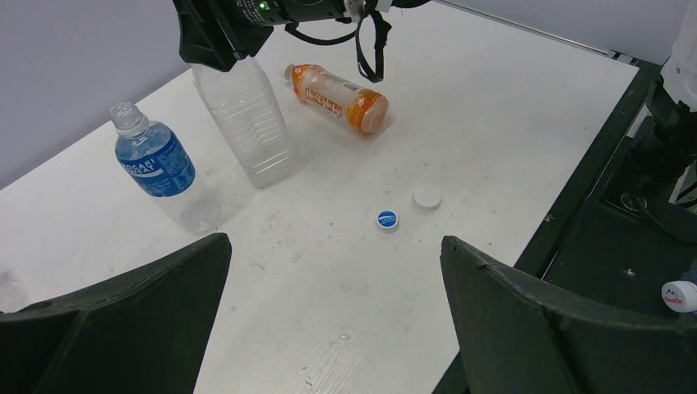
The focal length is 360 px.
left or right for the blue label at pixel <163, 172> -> left
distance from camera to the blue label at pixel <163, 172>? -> 393 millimetres
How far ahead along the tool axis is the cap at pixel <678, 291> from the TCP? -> 85 millimetres
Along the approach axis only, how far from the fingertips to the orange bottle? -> 382 millimetres
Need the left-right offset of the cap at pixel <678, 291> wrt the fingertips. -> right: 358 millimetres
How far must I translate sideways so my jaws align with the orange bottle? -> right: 13 millimetres
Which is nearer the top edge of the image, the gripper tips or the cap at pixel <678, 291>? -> the gripper tips
